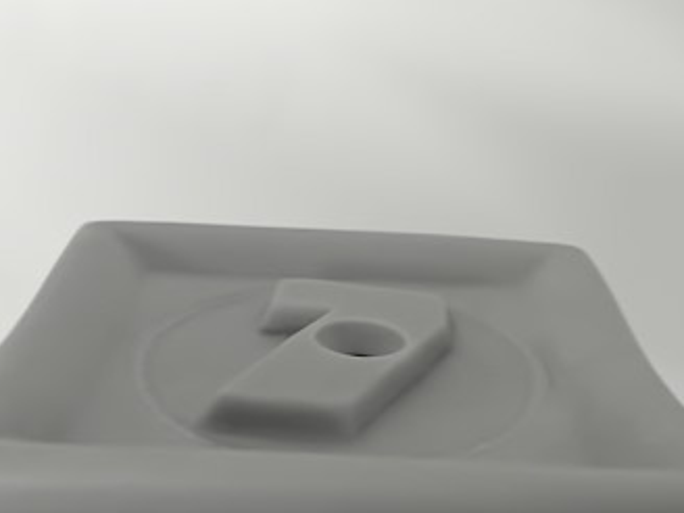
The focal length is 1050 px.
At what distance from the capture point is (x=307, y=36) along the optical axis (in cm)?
23.2

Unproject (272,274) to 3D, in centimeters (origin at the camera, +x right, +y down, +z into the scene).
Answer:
(-0.7, 0.2, 11.1)

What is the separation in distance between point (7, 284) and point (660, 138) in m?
0.154

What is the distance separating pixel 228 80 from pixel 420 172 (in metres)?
0.048

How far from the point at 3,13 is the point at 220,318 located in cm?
15.7

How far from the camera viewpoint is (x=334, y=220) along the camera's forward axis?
243 mm

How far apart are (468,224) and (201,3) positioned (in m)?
0.078

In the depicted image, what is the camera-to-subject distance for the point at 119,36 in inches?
9.17

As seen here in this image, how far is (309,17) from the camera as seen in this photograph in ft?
0.758

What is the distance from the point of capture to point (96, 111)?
0.238m

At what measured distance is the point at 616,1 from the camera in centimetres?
22.9

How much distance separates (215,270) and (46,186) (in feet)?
0.472

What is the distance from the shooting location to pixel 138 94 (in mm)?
236

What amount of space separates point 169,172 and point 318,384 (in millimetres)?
162

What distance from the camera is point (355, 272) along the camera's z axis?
112 millimetres

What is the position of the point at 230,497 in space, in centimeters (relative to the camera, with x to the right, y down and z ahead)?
(-0.8, 1.6, 7.1)

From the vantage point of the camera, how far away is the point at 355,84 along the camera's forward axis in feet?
0.770

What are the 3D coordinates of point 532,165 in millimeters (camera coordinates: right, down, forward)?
(43, -21, 239)
